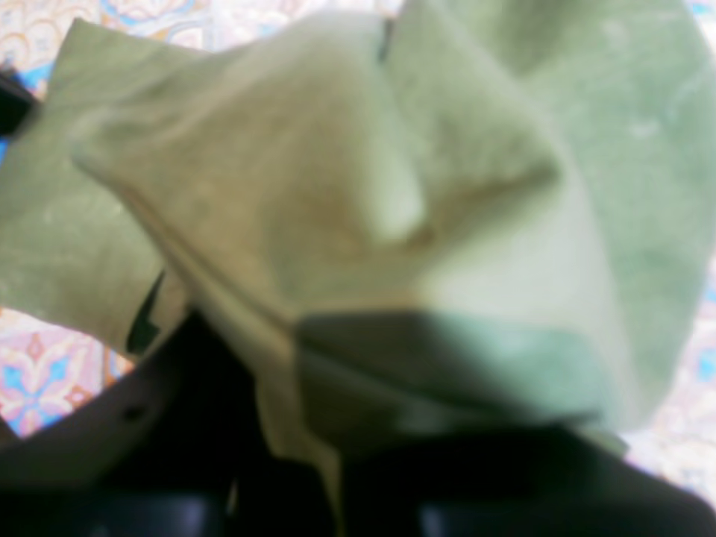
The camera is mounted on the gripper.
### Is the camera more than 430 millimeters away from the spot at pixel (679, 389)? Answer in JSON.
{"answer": false}

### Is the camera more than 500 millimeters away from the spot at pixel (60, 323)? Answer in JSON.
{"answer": false}

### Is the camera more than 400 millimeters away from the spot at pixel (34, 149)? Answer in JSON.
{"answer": false}

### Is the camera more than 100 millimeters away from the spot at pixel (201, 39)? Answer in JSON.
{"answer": true}

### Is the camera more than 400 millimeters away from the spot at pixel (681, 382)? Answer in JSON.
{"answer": false}

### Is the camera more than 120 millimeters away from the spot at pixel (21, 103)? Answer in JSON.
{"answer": true}

